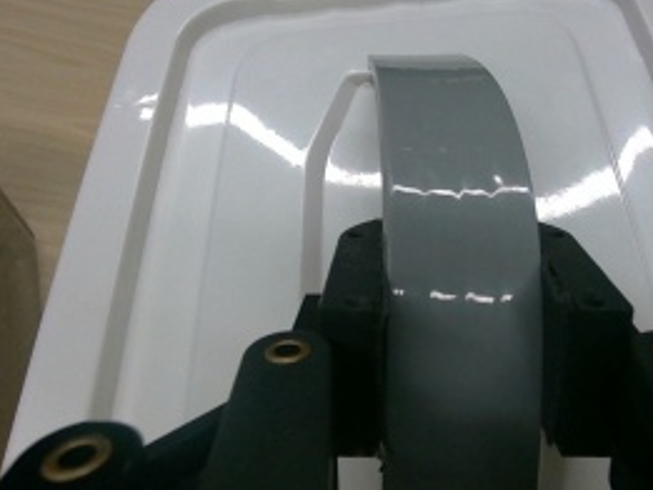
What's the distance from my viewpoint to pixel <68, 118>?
About 0.390 m.
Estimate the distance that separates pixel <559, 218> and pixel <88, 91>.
About 0.364 m.
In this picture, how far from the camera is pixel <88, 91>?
About 0.403 m.
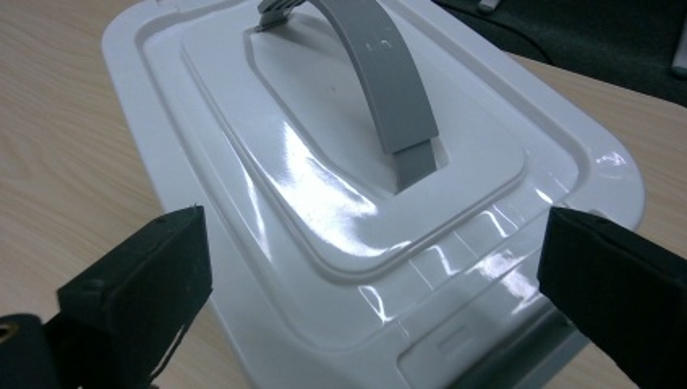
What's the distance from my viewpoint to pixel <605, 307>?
About 0.071 m.
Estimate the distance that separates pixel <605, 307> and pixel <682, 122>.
About 0.381 m.
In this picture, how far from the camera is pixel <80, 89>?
About 0.358 m.
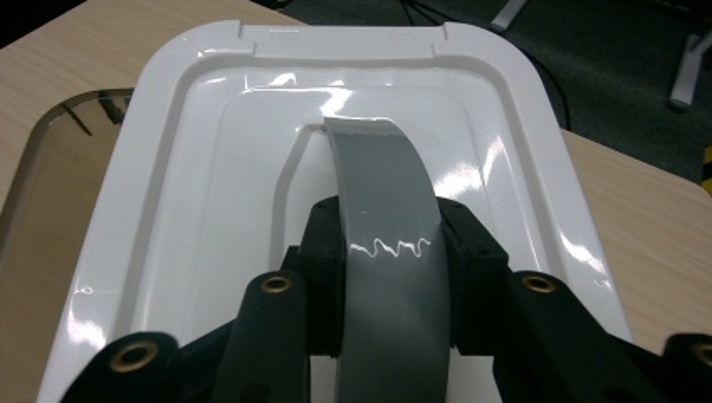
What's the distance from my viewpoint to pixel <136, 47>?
About 0.450 m.
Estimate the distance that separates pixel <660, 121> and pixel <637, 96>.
About 0.134 m.
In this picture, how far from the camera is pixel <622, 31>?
About 1.625 m.
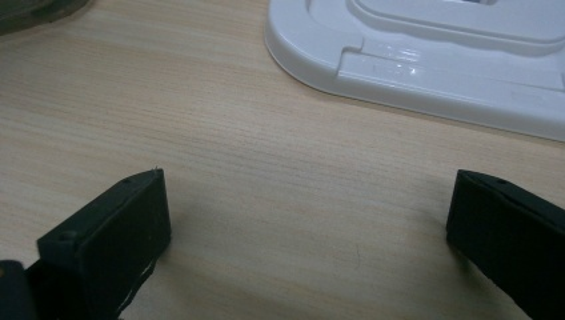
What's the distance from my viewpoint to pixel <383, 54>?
About 0.120 m.
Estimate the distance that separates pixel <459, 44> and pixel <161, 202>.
About 0.135 m.
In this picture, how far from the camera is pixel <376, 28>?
About 0.131 m.
